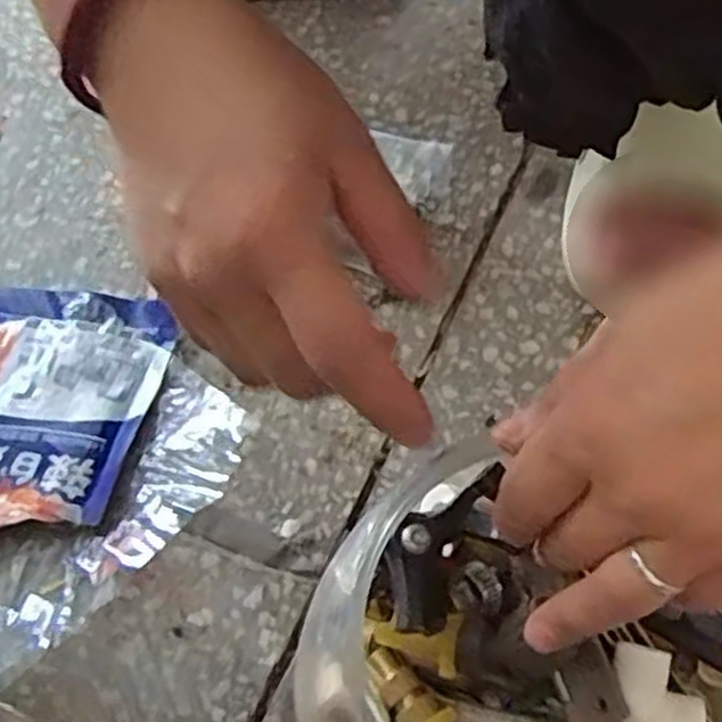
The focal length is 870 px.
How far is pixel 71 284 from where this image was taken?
19.88 inches

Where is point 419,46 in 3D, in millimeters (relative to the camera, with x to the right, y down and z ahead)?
(41, -209, 582)

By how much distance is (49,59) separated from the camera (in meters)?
0.603

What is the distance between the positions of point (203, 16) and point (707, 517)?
18.6 centimetres

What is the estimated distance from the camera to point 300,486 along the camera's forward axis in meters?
0.426

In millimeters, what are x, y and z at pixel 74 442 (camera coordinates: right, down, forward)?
(-134, 39, 438)

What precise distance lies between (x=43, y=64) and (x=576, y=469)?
50.4 centimetres

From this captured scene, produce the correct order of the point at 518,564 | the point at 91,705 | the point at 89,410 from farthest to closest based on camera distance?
the point at 89,410
the point at 91,705
the point at 518,564

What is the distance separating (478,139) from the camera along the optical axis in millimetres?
535

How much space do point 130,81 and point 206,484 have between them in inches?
8.20

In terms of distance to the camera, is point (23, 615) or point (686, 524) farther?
point (23, 615)

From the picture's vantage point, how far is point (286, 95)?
243mm

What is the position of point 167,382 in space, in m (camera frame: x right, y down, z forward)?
(-0.095, 0.011, 0.456)

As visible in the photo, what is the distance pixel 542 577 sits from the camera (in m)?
0.301

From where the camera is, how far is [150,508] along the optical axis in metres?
0.410

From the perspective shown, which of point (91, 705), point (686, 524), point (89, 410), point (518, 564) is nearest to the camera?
point (686, 524)

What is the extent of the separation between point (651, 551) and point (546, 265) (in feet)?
0.896

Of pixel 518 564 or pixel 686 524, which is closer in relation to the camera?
pixel 686 524

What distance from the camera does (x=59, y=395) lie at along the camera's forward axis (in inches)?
17.84

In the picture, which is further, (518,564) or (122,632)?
(122,632)

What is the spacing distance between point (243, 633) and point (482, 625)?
13.8 centimetres

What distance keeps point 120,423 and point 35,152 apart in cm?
21.0

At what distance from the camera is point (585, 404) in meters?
0.225
